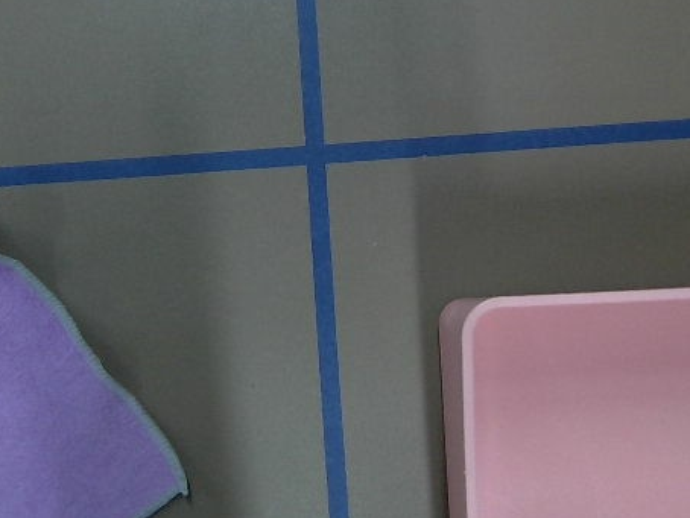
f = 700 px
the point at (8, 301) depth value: 35.8 centimeters
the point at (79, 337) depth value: 36.1 centimeters
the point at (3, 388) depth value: 35.9 centimeters
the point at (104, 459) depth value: 36.3 centimeters
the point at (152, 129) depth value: 36.3 centimeters
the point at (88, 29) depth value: 36.0 centimeters
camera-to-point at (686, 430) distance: 37.4 centimeters
